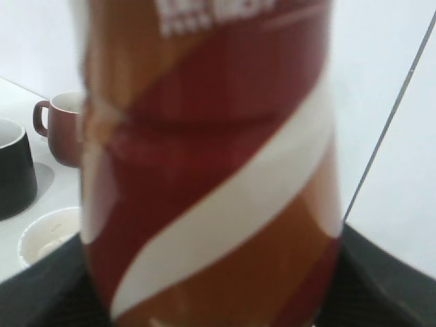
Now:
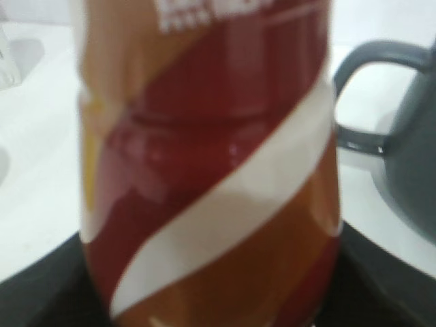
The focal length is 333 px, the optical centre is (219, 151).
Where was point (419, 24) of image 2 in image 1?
[421, 252]
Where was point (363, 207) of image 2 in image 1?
out of view
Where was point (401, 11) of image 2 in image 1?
[409, 239]
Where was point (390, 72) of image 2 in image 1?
hidden
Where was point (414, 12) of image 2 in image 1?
[418, 243]
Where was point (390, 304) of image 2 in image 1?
on the gripper
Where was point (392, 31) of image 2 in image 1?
[401, 248]
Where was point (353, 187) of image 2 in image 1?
out of view
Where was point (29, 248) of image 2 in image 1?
out of view
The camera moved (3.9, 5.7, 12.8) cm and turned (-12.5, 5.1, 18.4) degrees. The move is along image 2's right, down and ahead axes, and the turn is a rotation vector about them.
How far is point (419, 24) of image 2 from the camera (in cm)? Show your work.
Match in image 1: (421, 252)
Lens distortion: small
With the camera's turn undone = (421, 252) rotated by (12.5, -5.1, -18.4) degrees = (388, 116)
Disparity in y = 116 - 24 = 92 px
Pixels from centre = 116 - 151 = -35 px
Depth = (focal length * move down - pixels from centre * move ahead) / disparity = (333 * 5.7 - (-35) * 12.8) / 92 = (1898.1 - (-448)) / 92 = 2346.1 / 92 = 25.5 cm
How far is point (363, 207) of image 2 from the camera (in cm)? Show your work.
Match in image 1: out of view, so can't triangulate
Depth ≈ 18.7 cm
